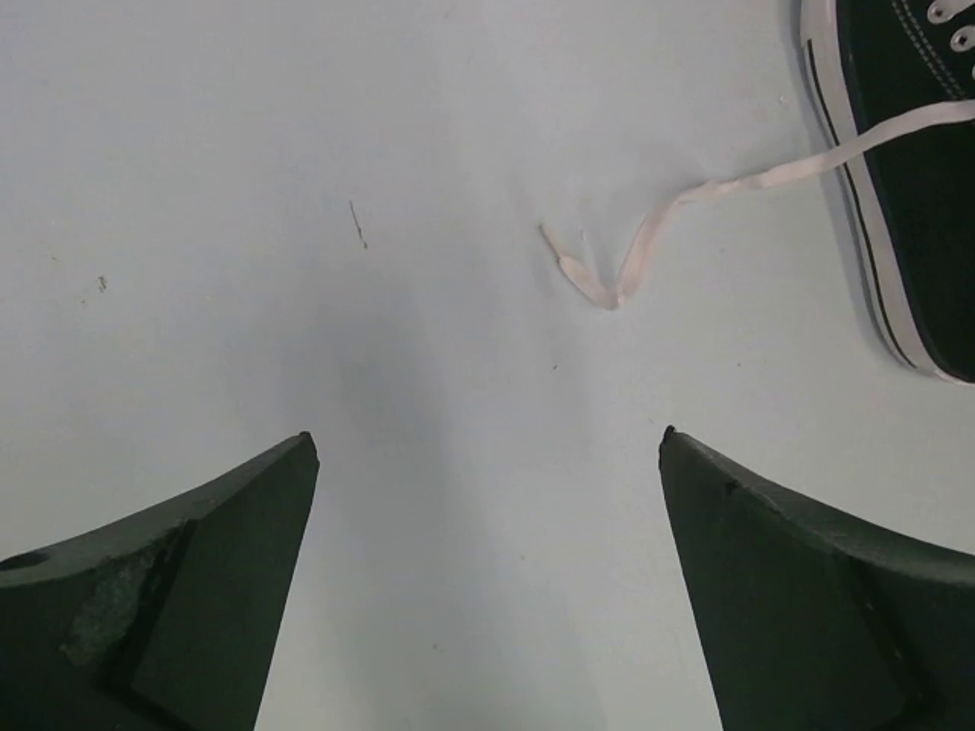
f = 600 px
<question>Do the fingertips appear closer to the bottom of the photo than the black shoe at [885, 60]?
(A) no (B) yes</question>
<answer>B</answer>
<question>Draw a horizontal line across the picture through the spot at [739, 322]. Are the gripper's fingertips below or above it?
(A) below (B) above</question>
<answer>A</answer>
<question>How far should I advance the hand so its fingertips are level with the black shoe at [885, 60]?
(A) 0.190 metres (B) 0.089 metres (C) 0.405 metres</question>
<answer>A</answer>
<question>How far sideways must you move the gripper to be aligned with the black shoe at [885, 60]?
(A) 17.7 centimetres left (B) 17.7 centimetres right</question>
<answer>B</answer>
